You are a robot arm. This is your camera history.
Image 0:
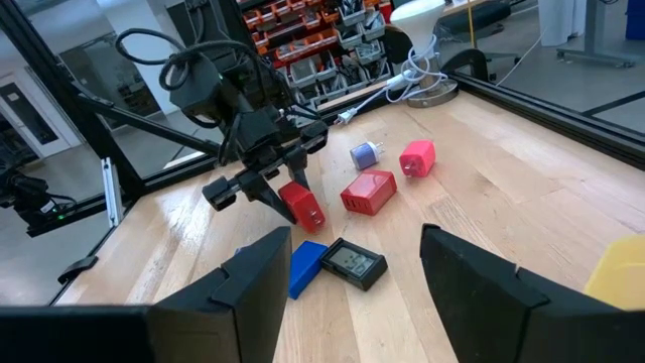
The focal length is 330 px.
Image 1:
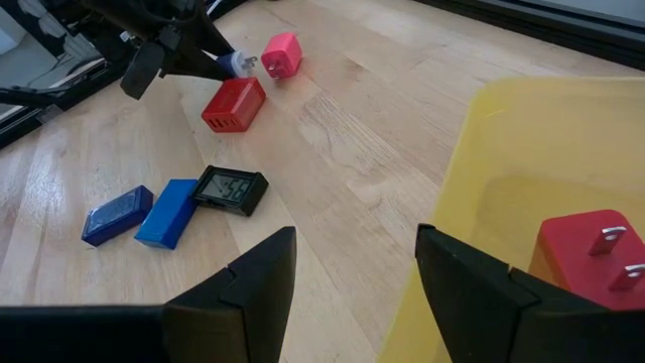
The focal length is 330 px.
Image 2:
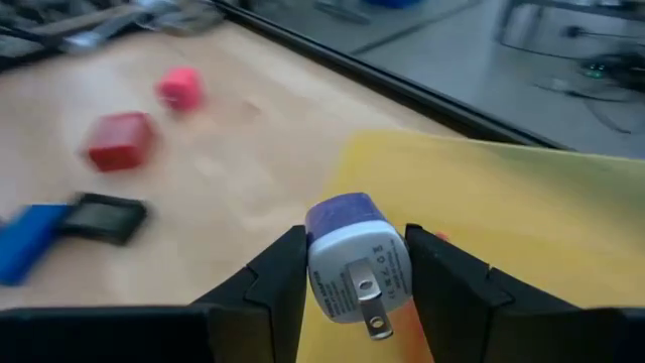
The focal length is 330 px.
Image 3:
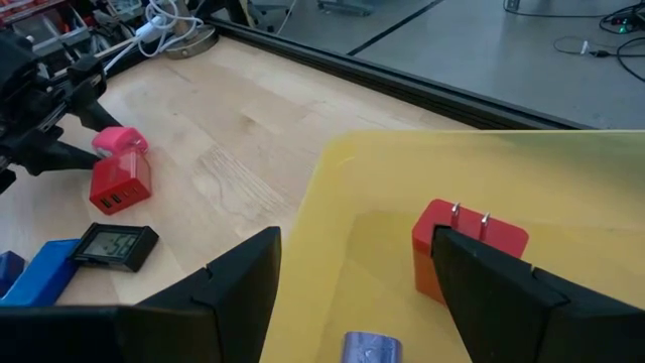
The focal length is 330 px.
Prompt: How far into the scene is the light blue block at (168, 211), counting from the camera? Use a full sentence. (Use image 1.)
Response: The distance from the camera to the light blue block at (168, 211) is 27.3 centimeters.

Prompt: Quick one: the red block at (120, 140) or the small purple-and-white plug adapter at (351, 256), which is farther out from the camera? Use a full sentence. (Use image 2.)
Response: Of the two, the small purple-and-white plug adapter at (351, 256) and the red block at (120, 140), the farther is the red block.

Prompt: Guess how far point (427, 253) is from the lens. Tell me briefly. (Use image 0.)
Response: The image puts point (427, 253) at a depth of 9.9 centimeters.

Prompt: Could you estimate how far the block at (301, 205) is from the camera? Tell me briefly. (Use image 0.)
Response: The block at (301, 205) is at a depth of 37.2 centimeters.

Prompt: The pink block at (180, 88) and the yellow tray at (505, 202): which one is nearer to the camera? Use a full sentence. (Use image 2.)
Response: Between the pink block at (180, 88) and the yellow tray at (505, 202), the one that comes first in depth is the yellow tray.

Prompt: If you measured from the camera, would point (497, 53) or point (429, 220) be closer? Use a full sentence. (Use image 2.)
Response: Measured from the camera, the closer of point (497, 53) and point (429, 220) is point (429, 220).

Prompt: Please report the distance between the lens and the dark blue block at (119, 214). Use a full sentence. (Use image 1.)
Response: The camera is separated from the dark blue block at (119, 214) by 29.4 centimeters.

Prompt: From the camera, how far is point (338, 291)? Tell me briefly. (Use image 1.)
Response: Point (338, 291) is at a depth of 19.7 centimeters.

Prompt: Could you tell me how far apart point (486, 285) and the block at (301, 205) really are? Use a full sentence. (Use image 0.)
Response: As the crow flies, point (486, 285) to the block at (301, 205) is 30.9 centimeters.

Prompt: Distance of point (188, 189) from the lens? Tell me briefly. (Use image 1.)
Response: The distance between the lens and point (188, 189) is 28.3 centimeters.

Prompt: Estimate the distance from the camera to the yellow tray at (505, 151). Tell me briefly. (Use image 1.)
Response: The yellow tray at (505, 151) sits 19.3 centimeters from the camera.

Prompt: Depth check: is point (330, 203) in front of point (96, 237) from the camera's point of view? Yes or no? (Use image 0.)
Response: yes

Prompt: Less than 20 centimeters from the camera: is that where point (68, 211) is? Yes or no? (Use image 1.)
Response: no

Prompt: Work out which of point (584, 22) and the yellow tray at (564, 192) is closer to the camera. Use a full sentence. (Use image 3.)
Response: When point (584, 22) and the yellow tray at (564, 192) are compared by distance to the camera, the closer is the yellow tray at (564, 192).

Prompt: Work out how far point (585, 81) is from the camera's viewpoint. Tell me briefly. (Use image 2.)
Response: The distance between the lens and point (585, 81) is 187.7 centimeters.

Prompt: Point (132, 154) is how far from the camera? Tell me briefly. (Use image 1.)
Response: In camera coordinates, point (132, 154) has a depth of 38.6 centimeters.

